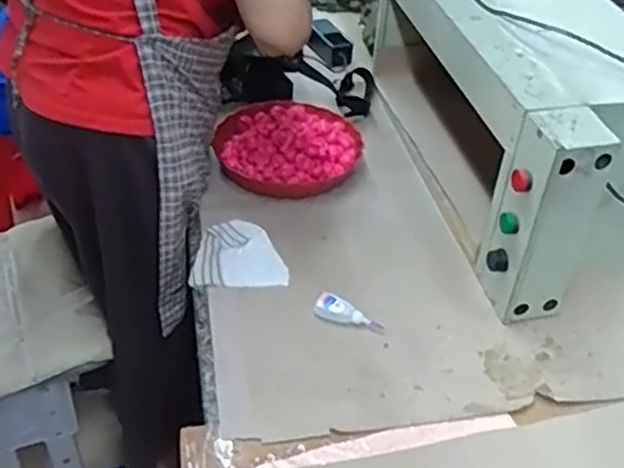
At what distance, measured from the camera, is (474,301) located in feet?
3.363

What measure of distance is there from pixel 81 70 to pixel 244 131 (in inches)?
14.54

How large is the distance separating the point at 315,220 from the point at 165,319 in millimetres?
280

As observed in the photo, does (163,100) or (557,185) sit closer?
(557,185)

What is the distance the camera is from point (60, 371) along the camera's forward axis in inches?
46.49

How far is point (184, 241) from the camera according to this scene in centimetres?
108.6

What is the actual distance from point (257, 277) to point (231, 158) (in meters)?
0.259

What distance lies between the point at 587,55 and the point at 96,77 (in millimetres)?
665

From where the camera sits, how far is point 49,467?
1400 millimetres

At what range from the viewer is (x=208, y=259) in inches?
42.04

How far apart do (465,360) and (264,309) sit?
0.906 ft

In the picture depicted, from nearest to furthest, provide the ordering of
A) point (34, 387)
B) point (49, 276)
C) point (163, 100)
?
point (163, 100)
point (34, 387)
point (49, 276)

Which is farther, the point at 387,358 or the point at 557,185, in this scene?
the point at 387,358

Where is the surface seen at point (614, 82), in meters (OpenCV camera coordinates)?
(0.399, -0.200, 0.947)

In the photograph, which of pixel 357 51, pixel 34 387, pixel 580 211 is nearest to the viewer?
pixel 580 211

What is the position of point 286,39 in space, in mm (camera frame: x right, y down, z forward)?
(-33, -253, 938)

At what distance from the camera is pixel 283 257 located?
103.9 centimetres

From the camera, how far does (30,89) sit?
965mm

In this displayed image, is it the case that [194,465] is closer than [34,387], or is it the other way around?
[194,465]

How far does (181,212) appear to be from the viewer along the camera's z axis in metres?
1.058

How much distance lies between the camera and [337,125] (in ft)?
4.181

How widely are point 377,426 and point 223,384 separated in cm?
19.3

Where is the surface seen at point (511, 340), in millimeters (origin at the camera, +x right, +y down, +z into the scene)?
(266, 142, 968)
